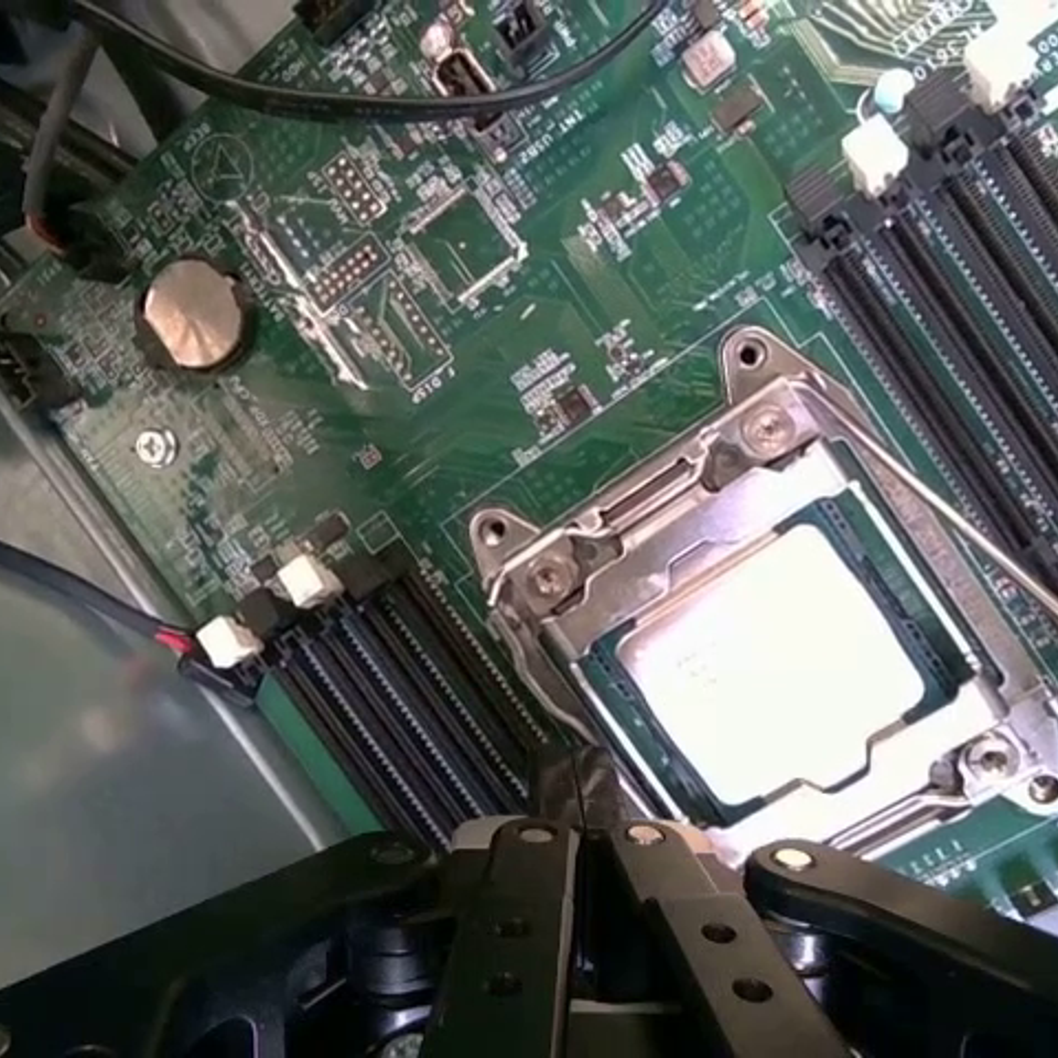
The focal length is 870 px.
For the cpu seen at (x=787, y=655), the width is 4.3 cm.
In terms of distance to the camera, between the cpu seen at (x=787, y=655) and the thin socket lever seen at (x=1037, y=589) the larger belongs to the cpu.
